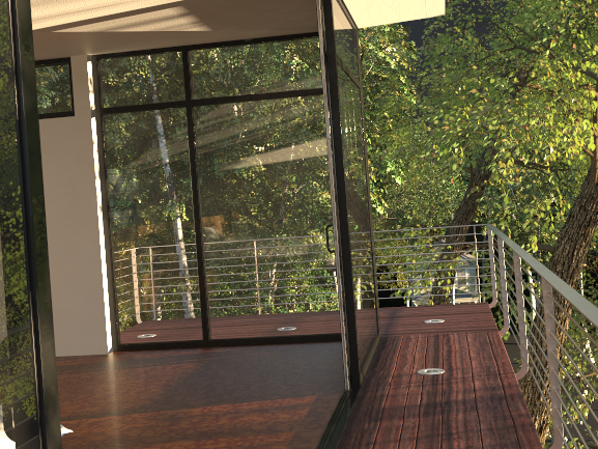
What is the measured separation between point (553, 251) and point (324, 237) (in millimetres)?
3738

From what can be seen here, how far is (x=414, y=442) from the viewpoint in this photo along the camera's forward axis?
14.0 feet

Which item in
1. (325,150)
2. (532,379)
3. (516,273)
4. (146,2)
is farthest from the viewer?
(532,379)

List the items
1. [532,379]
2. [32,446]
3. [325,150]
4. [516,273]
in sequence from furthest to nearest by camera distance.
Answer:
[532,379] → [325,150] → [516,273] → [32,446]

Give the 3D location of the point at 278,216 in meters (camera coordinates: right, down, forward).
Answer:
(-0.17, -0.07, 7.43)

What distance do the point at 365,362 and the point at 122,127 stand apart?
301cm

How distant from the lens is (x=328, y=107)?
5.43m

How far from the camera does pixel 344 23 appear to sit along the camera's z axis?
6.28 meters

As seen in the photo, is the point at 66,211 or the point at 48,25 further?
the point at 66,211

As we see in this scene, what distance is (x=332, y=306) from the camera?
7.39 meters

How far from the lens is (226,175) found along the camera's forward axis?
7482mm

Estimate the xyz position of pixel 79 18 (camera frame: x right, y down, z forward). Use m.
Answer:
(-1.25, -1.18, 5.18)

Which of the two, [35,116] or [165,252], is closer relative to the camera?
[35,116]

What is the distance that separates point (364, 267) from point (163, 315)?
2.03m

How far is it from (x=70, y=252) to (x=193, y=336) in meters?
1.23

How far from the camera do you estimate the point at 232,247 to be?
24.6 ft

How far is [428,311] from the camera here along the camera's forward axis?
28.4ft

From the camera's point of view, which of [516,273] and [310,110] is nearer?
[516,273]

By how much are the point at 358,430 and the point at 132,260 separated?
3579mm

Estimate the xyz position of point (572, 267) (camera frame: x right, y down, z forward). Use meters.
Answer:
(2.93, 0.45, 9.85)

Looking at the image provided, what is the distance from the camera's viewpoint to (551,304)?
13.1 ft

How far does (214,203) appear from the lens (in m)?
7.51

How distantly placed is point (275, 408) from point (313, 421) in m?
0.42
